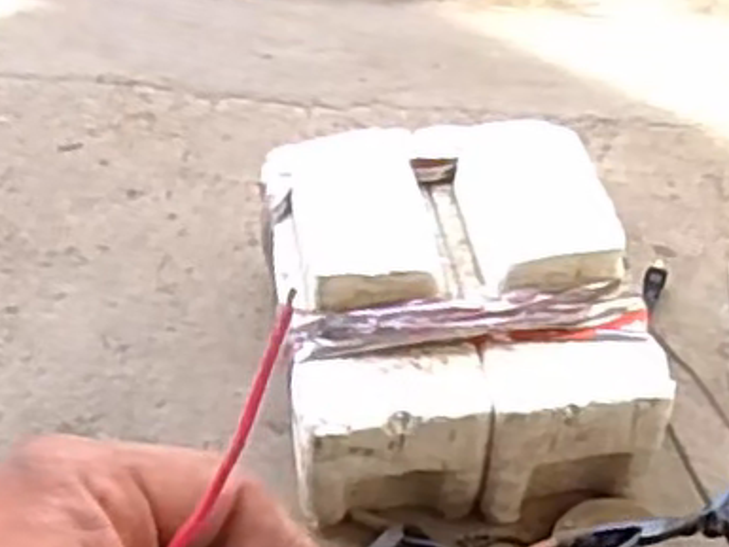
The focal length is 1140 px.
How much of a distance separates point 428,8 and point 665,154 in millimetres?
375

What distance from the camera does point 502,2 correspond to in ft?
4.482

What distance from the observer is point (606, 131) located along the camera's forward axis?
3.713 ft

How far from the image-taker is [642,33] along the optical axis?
1.295 meters

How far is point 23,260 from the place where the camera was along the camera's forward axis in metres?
0.964

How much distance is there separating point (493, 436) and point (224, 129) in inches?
18.96

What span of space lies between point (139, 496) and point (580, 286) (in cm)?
57.3

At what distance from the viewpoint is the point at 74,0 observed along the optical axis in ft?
4.208

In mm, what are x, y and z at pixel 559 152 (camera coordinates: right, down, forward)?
(148, -92, 850)

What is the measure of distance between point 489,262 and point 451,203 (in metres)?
0.068

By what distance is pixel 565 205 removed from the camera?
826 mm

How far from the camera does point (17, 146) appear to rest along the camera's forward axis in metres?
1.065

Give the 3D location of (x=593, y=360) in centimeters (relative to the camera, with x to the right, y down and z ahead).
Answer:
(15.8, 5.9, 77.8)

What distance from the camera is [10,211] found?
1.005 metres

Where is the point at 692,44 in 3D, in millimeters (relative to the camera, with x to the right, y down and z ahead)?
(374, -261, 1270)

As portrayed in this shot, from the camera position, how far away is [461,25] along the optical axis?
1.302 m

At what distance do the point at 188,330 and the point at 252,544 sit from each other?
26.65 inches

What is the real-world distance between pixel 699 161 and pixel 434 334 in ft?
1.544
